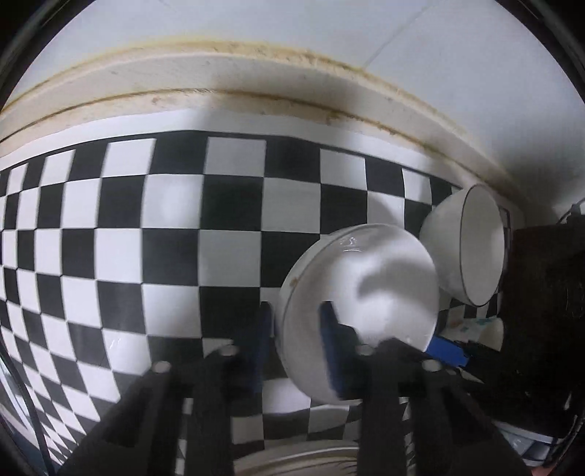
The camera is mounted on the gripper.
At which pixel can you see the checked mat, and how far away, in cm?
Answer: <121, 234>, 14 centimetres
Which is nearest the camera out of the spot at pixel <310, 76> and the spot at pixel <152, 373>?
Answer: spot at pixel <152, 373>
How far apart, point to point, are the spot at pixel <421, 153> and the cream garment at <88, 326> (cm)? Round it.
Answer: Not found
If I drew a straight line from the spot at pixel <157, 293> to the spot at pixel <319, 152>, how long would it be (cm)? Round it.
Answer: 18
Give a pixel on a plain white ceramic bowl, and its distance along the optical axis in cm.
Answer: <369, 289>, 17 centimetres
